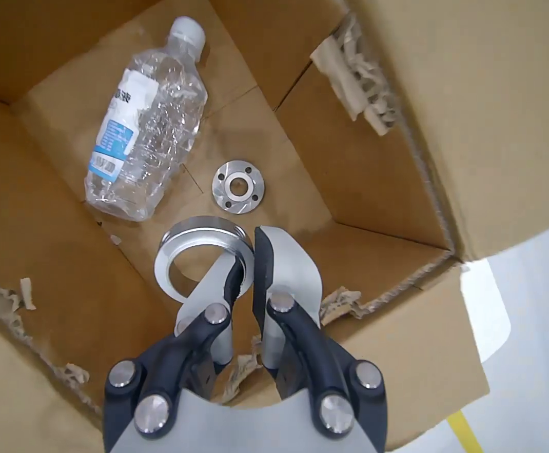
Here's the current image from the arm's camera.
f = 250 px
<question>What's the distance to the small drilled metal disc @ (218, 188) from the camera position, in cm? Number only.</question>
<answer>26.8</answer>
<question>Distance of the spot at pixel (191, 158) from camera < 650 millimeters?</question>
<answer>Yes.</answer>
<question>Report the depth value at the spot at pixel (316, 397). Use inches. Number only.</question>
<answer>2.4</answer>
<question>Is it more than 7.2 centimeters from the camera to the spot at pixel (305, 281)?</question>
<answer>Yes.</answer>
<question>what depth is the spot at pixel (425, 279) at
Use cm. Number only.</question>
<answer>16.3</answer>
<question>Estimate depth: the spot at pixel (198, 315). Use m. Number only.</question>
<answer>0.084</answer>
